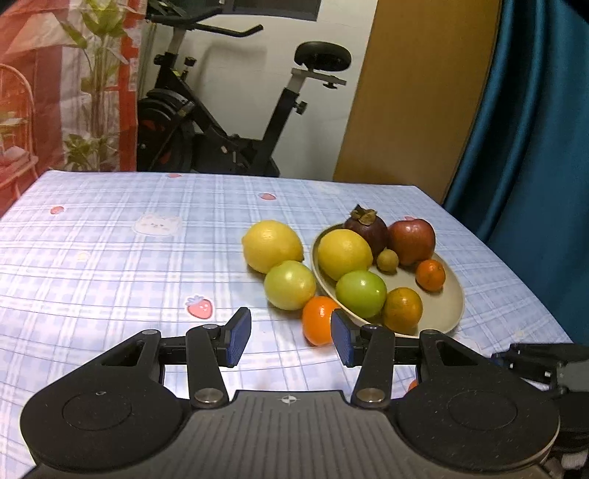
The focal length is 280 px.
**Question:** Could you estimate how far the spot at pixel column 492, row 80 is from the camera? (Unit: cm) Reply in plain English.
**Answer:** The spot at pixel column 492, row 80 is at a depth of 45.3cm.

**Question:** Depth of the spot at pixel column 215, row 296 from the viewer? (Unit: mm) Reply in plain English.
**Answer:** Relative to the camera, the spot at pixel column 215, row 296 sits at a depth of 258mm.

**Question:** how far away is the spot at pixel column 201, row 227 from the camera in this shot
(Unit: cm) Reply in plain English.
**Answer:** From where the picture was taken, the spot at pixel column 201, row 227 is about 34.5cm away.

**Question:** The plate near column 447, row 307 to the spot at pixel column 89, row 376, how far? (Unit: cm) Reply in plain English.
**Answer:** The plate near column 447, row 307 and the spot at pixel column 89, row 376 are 33.6cm apart.

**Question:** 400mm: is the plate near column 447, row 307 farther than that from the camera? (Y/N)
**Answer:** N

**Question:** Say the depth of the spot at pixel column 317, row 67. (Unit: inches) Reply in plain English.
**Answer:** The spot at pixel column 317, row 67 appears at a camera distance of 32.6in.

